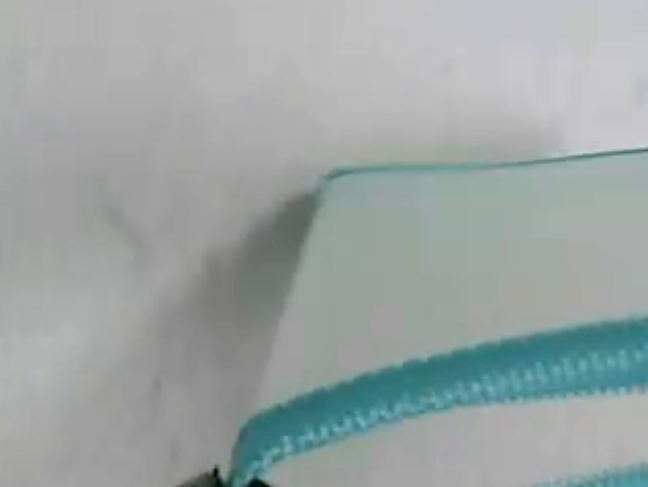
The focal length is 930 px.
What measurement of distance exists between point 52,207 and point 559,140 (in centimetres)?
16.7

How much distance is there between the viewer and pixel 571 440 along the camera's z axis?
282 mm

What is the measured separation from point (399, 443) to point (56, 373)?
105mm

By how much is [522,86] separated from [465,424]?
0.117 meters

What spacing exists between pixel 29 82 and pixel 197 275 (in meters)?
0.082

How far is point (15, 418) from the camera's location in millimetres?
273

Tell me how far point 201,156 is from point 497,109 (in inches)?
3.91

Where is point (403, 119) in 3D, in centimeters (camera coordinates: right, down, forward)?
(2.6, -4.0, 31.0)

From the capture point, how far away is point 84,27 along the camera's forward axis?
0.982 ft

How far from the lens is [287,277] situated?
0.292 meters

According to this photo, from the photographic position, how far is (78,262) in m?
0.285

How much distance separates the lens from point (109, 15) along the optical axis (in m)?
0.302

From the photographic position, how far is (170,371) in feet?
0.926

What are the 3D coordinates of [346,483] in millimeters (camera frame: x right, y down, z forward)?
(6, 67, 259)

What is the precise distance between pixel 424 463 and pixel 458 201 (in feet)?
0.264

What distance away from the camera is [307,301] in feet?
0.913

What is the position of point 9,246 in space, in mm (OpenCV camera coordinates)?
(-98, 1, 282)

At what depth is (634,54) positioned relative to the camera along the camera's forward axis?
0.327 m
